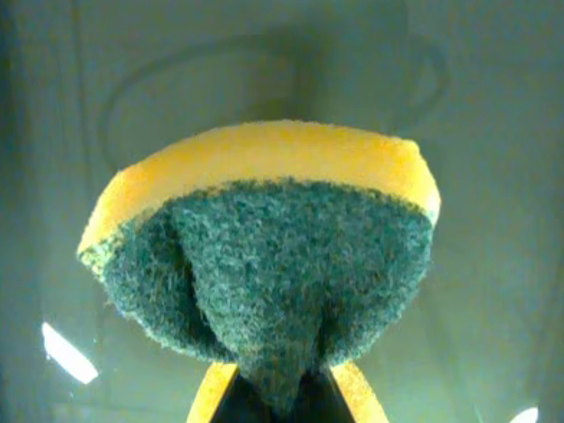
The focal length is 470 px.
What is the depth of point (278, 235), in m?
0.072
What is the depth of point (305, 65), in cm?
10.9
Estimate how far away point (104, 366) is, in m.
0.141
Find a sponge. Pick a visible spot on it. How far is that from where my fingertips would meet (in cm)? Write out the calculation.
Where the fingertips would meet: at (283, 367), depth ~ 9.5 cm
Sponge: at (255, 243), depth ~ 7.2 cm
Forward = object depth - fingertip depth = 7.2 - 9.5 = -2.3 cm
Right of the fingertips ~ -0.4 cm
Down from the fingertips ~ -2.7 cm
Total distance = sqrt(forward**2 + right**2 + down**2) = sqrt((-2.3)**2 + (-0.4)**2 + (-2.7)**2) = 3.6 cm
